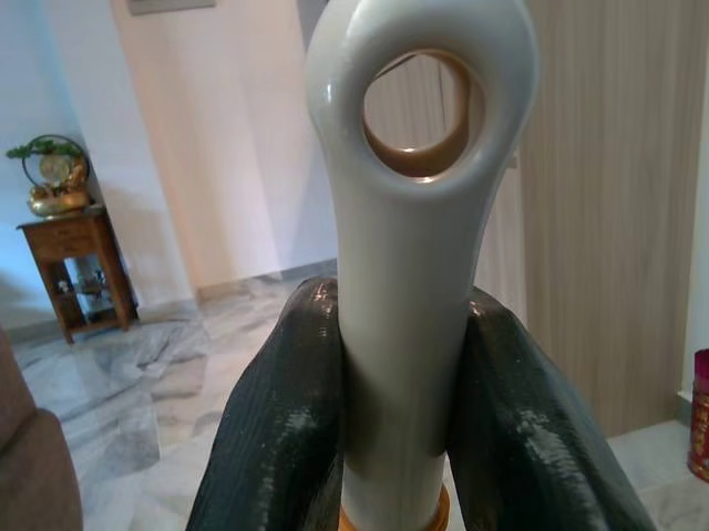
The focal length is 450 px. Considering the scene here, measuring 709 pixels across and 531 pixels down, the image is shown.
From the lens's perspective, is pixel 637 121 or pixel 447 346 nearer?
pixel 447 346

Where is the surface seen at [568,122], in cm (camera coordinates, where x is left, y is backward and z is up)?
(-41.6, -89.1, 28.1)

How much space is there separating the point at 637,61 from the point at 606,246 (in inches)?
14.67

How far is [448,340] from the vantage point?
0.223ft

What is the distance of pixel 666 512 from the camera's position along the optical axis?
3.056 feet

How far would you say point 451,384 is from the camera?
73mm

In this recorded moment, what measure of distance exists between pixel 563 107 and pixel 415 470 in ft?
3.130

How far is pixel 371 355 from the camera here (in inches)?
2.66

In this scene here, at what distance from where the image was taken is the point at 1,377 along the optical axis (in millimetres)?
821

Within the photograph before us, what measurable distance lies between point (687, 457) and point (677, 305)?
34.2 cm

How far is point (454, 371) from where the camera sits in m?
0.072

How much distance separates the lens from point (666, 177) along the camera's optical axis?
3.158 ft

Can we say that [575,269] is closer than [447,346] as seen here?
No

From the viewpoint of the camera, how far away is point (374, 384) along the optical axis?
0.070 meters

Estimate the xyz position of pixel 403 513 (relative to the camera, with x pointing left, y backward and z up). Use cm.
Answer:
(-0.9, -8.8, -4.9)

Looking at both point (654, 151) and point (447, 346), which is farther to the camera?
point (654, 151)

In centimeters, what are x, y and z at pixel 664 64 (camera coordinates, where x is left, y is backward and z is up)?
(-61.2, -90.3, 40.0)

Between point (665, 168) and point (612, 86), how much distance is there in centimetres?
22.1

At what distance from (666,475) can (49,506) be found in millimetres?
1290

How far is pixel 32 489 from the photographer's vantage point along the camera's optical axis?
81.3 cm
